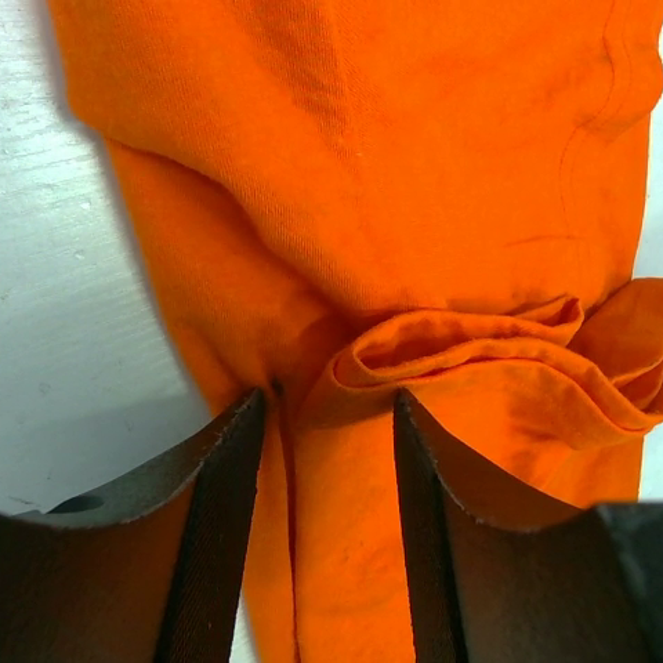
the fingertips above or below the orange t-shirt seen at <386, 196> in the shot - below
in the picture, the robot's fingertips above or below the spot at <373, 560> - above
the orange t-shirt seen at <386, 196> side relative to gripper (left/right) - right
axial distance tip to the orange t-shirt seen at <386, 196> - 0.042 metres
